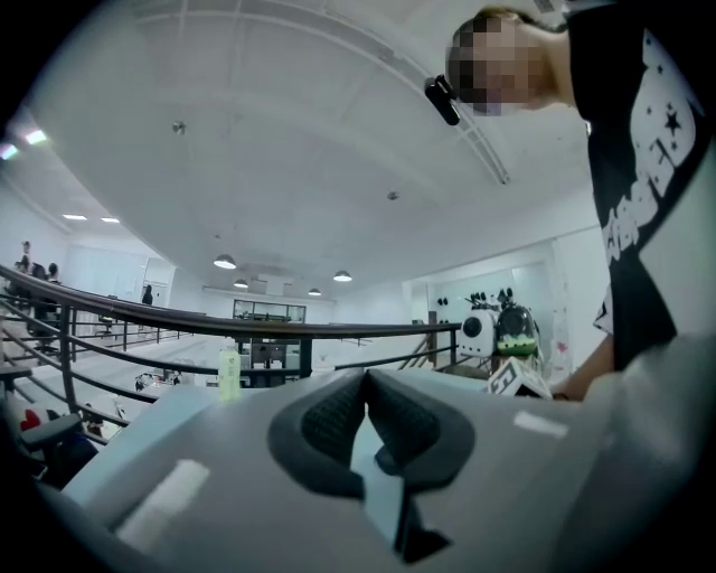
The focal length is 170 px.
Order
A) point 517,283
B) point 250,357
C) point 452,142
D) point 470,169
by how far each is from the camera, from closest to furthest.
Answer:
1. point 452,142
2. point 470,169
3. point 517,283
4. point 250,357

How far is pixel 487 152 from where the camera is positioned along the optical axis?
1854mm

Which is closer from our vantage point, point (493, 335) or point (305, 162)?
point (493, 335)

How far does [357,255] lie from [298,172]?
3.546 m

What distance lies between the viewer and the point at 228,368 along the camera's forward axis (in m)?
0.350

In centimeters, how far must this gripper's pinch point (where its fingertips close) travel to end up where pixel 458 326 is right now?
166.3

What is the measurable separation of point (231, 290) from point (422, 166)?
725.7 centimetres

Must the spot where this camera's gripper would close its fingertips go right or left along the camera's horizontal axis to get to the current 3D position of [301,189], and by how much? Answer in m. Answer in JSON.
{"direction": "left", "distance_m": 1.222}

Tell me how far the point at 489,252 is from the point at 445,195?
152.3 cm

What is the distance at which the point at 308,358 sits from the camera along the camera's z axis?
0.789 m

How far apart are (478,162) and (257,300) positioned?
761.3 cm

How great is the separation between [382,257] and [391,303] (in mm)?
1398

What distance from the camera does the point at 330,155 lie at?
233.2 cm

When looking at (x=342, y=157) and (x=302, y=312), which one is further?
(x=302, y=312)

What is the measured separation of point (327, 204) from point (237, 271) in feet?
15.509

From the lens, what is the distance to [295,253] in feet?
17.965

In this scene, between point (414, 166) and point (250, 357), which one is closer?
point (414, 166)

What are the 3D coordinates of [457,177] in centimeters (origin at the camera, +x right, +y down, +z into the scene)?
(180.6, -207.1, 265.3)

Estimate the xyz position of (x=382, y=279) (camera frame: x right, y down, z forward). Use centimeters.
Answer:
(57.1, -18.4, 484.6)

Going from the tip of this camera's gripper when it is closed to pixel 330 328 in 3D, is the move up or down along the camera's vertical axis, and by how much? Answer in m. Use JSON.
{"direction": "down", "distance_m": 0.166}

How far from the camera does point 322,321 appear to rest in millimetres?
6580

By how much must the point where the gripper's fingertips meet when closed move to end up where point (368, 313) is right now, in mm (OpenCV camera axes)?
(204, 901, 5493)

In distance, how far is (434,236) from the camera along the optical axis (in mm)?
3638

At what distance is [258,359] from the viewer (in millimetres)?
7003

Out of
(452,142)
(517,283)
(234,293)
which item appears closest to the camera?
(452,142)

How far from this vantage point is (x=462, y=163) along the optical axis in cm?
232.8

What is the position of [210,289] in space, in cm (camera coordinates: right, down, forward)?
(-585.9, 14.5, 524.7)
